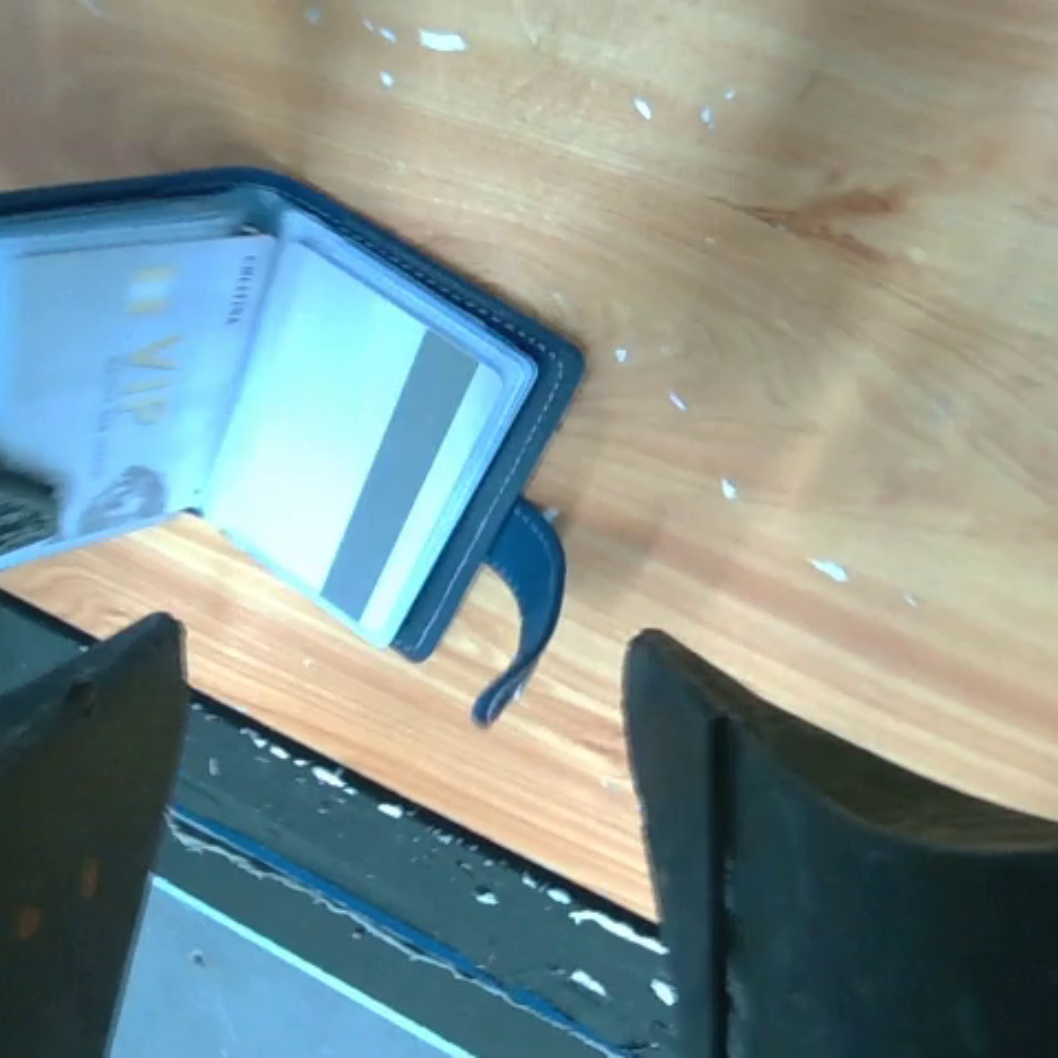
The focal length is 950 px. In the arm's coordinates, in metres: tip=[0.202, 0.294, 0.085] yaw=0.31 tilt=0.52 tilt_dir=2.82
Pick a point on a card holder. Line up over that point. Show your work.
Card holder: at (505, 538)
Spot straight below the gripper: (546, 450)
Gap right in the image ≈ -0.009 m
Gap up in the image ≈ -0.026 m
Image right, in the arm's axes = (cos(yaw), sin(yaw)) = (cos(0.31), sin(0.31)) = (0.952, 0.305)
Image up, in the arm's axes = (-sin(yaw), cos(yaw)) = (-0.305, 0.952)
Move = gap right · image right + gap up · image up = -0.009 · (0.952, 0.305) + (-0.026) · (-0.305, 0.952) = (-0.001, -0.027) m
Goal = tip + move = (0.202, 0.294) + (-0.001, -0.027) = (0.201, 0.267) m
Length of the move = √((-0.001)² + (-0.027)²) = 0.027 m
Lined up before moving (within 0.02 m)? 0.027 ≥ 0.02, so no
